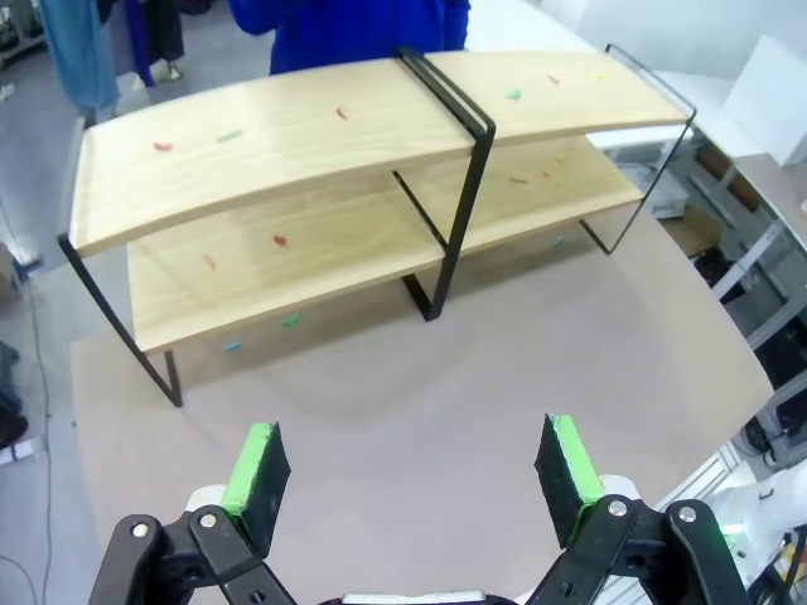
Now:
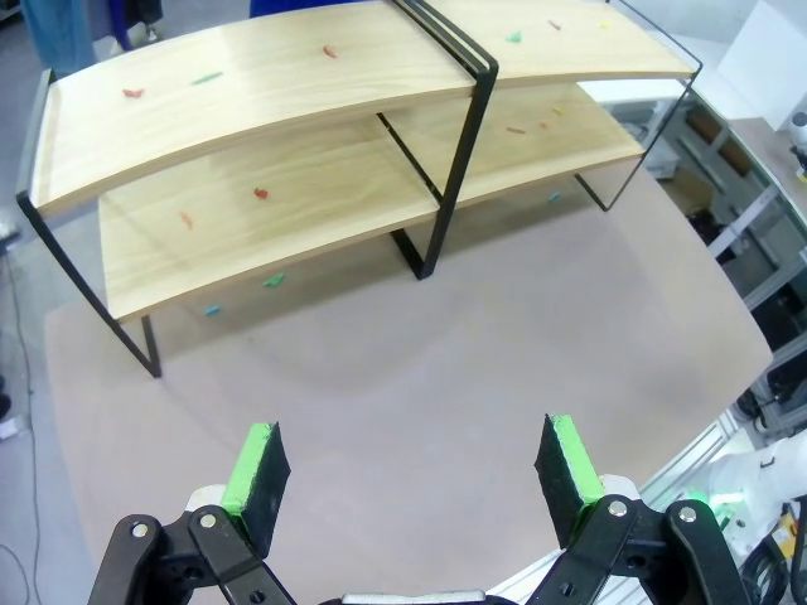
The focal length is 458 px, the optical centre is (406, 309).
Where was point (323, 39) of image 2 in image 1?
[337, 100]
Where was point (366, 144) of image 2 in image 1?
[377, 195]
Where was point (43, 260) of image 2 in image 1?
[64, 289]
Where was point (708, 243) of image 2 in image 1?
[715, 281]
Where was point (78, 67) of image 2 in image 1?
[103, 104]
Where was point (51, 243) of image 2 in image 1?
[87, 280]
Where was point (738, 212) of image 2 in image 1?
[747, 248]
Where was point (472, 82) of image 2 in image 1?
[471, 142]
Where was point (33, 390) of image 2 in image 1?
[51, 413]
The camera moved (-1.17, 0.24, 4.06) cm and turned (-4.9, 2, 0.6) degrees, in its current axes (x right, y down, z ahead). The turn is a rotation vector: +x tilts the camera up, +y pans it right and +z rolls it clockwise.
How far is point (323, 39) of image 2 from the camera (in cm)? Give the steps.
Same point in image 1: (337, 100)
Lens distortion: too large to triangulate
Depth by eye ≈ 38.7 cm
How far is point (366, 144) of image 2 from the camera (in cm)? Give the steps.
Same point in image 1: (377, 195)
Lens distortion: too large to triangulate
Depth by eye ≈ 58.0 cm
